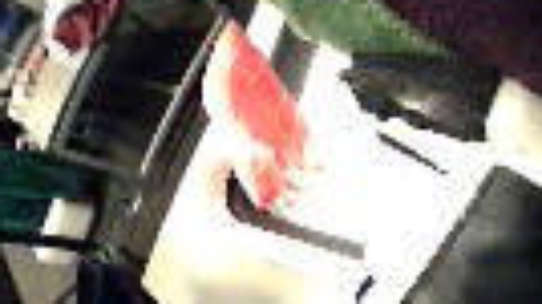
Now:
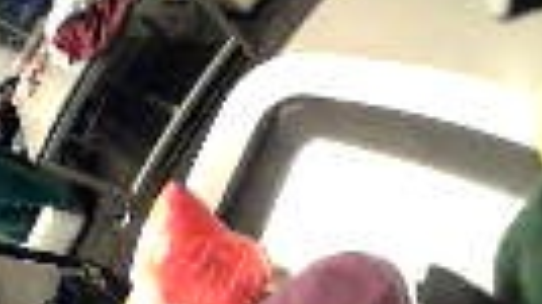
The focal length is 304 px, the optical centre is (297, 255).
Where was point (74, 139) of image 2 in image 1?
[76, 137]
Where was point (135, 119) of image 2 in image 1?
[134, 110]
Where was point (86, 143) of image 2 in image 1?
[88, 139]
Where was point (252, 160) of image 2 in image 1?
[281, 53]
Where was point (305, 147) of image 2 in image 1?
[319, 49]
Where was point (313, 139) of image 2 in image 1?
[325, 42]
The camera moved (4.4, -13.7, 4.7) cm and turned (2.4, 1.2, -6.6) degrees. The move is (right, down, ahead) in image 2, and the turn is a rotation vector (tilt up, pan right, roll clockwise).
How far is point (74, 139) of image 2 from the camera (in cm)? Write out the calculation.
Match in image 1: (76, 137)
Lens distortion: too large to triangulate
Estimated depth: about 185.2 cm
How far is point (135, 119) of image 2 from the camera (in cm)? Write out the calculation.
Match in image 1: (134, 110)
Lens distortion: too large to triangulate
Estimated depth: about 169.5 cm
